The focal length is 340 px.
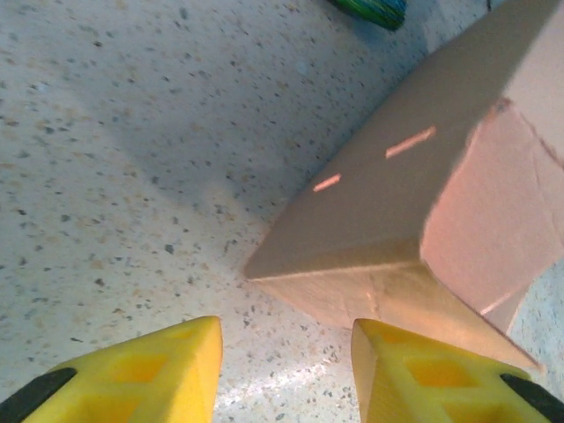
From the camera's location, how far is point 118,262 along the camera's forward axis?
0.131m

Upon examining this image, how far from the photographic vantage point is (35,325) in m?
0.116

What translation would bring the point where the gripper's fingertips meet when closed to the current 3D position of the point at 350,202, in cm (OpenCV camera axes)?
(2.1, -3.7, 1.8)

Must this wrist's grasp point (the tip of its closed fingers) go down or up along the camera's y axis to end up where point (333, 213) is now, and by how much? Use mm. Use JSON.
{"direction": "up", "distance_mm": 33}

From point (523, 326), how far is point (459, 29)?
0.239 m

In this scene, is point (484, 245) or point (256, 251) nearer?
point (484, 245)

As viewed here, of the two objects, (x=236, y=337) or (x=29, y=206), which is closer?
(x=29, y=206)

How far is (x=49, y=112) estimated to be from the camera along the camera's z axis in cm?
12.4

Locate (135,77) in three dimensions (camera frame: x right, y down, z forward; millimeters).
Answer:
(-61, -55, 141)

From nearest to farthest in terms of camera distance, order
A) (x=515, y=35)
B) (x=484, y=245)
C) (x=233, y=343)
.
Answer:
(x=484, y=245) → (x=515, y=35) → (x=233, y=343)

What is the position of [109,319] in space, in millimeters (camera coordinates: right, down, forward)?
(-64, 40, 127)

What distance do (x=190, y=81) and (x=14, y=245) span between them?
0.093m

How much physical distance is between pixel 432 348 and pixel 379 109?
0.517 ft

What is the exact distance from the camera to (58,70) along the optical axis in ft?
0.417

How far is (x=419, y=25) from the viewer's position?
0.240 metres

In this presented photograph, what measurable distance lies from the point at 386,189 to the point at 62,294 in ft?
0.379

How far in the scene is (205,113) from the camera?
0.507 feet

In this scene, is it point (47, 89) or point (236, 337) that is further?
point (236, 337)

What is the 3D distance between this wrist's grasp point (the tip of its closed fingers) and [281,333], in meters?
0.073

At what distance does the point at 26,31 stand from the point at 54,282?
0.299 ft

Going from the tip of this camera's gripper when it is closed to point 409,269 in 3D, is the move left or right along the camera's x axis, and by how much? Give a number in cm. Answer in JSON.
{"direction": "right", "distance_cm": 2.5}

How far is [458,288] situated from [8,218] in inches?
5.44

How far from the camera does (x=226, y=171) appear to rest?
6.16 inches

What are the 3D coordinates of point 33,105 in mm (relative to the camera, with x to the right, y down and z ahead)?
(-89, -38, 122)

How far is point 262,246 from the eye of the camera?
157mm

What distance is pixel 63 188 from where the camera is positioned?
12.4cm

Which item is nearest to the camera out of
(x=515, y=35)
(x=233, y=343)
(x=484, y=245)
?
(x=484, y=245)
